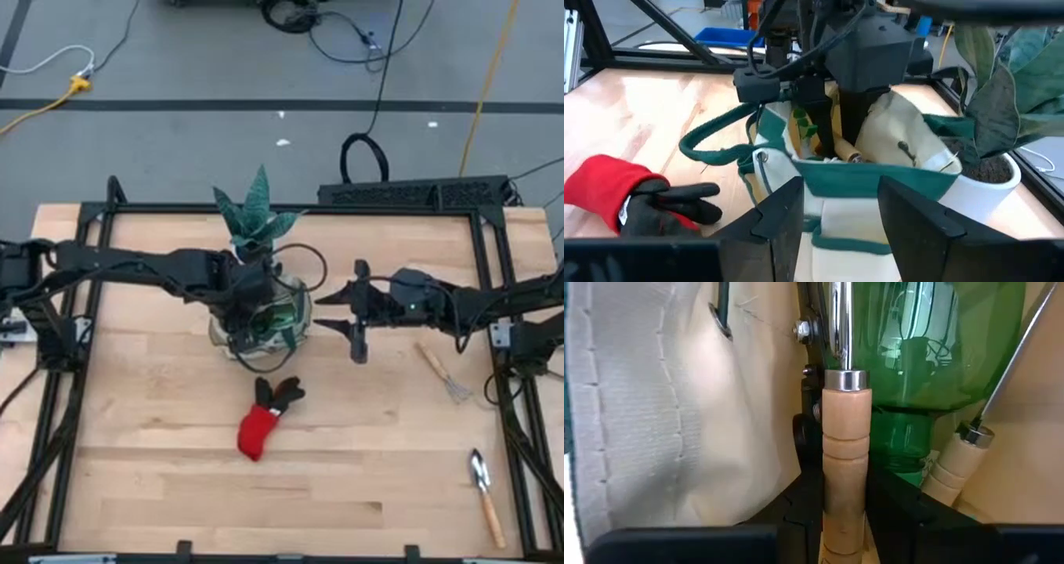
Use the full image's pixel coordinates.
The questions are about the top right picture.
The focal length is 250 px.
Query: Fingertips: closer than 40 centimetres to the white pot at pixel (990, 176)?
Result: yes
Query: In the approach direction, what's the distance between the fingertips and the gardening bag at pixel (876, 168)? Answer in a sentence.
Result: Looking down the gripper's axis, the fingertips are behind the gardening bag at pixel (876, 168) by 2.7 centimetres.
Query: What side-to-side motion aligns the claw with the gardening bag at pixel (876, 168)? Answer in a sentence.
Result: To line the gripper up with the gardening bag at pixel (876, 168), it needs to move 2.3 centimetres to the right.
